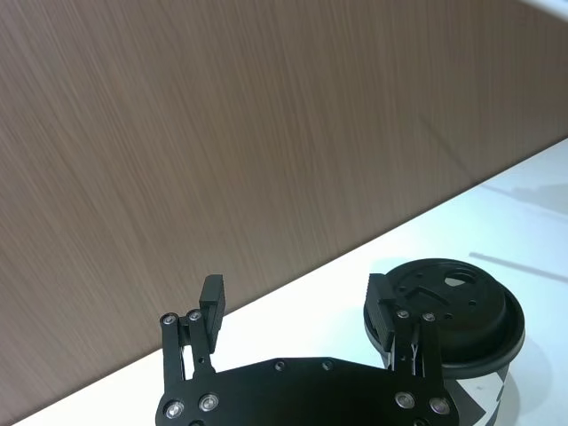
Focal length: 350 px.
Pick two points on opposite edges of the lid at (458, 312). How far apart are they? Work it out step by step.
Physical size ≈ 7.8 cm
Edge pixels: (415, 261), (503, 365)
Size in pixels = √((503 - 415)² + (365 - 261)²) = 136 px
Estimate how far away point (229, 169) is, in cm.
36.4
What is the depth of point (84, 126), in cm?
29.8
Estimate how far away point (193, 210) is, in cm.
36.1
